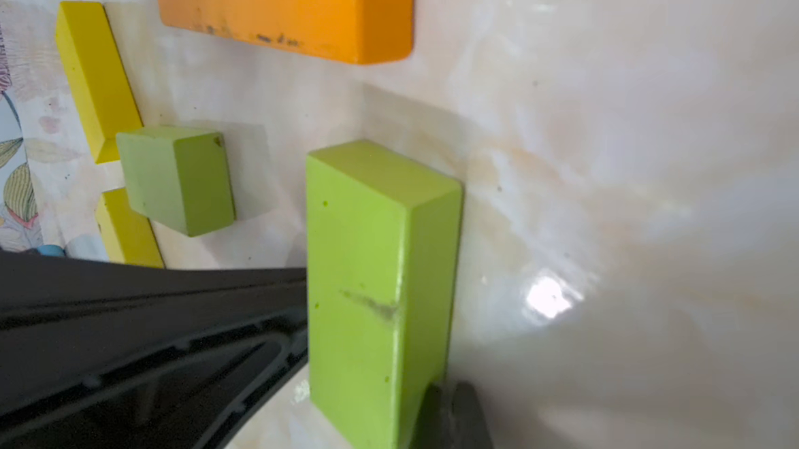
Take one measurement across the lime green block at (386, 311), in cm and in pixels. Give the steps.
Actual span ≈ 2.9 cm
Edges: (308, 311), (451, 311)
Apparent span = 451 - 308 = 143 px
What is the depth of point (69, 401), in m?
0.077
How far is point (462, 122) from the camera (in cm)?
8.1
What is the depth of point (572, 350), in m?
0.076
